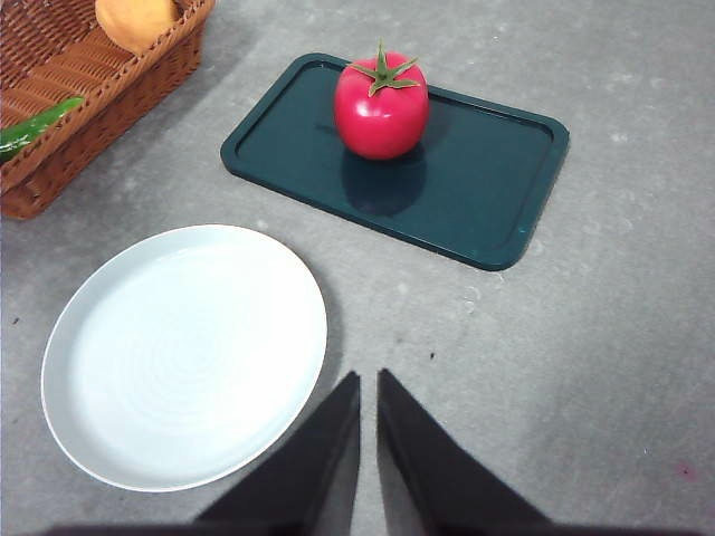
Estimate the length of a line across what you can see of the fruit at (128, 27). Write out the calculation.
Actual size ≈ 6.7 cm
Edges: (102, 27), (172, 27)
Size in pixels = 172 - 102 = 70 px
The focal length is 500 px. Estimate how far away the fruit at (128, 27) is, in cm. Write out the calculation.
Depth = focal length × actual size / size in pixels = 500 × 6.7 / 70 = 47.9 cm
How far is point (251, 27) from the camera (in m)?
0.542
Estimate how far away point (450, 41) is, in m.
0.513
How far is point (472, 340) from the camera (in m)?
0.343
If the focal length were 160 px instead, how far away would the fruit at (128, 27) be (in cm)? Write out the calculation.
Depth = focal length × actual size / size in pixels = 160 × 6.7 / 70 = 15.3 cm
